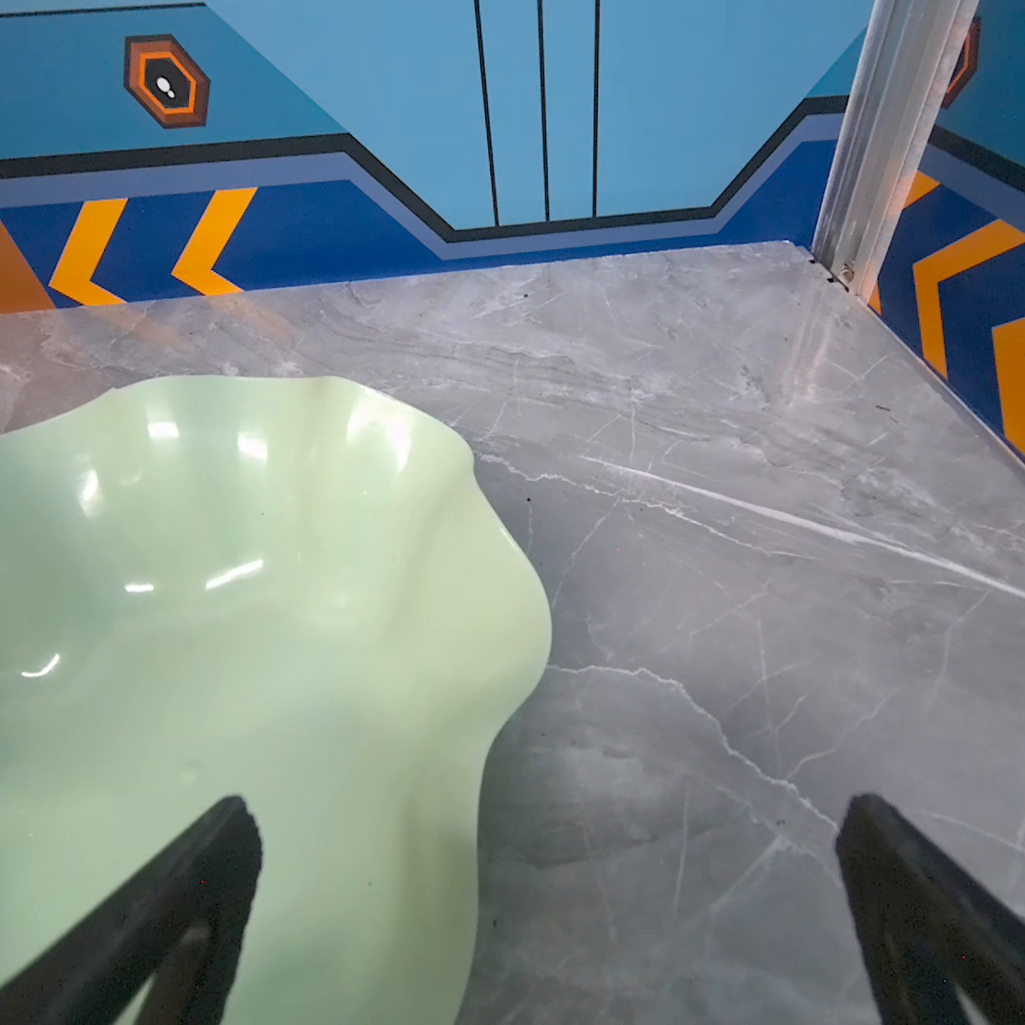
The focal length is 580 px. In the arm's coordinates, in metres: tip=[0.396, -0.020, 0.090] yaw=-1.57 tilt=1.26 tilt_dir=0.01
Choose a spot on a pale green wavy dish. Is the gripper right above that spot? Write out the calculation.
Pale green wavy dish: at (111, 623)
Where the gripper would land: (569, 941)
Error right in the picture ≈ -0.162 m
Error up in the picture ≈ 0.085 m
Picture right, in the arm's axes = (cos(yaw), sin(yaw)) = (cos(-1.57), sin(-1.57)) = (0.001, -1.000)
Picture up, in the arm's axes = (-sin(yaw), cos(yaw)) = (1.000, 0.001)
Move = error right · picture right + error up · picture up = -0.162 · (0.001, -1.000) + 0.085 · (1.000, 0.001) = (0.085, 0.162) m
Target = tip + move = (0.396, -0.020) + (0.085, 0.162) = (0.481, 0.142) m
Distance to move = √(0.085² + 0.162²) = 0.183 m
Lined up (within 0.02 m)? 0.183 ≥ 0.02, so no
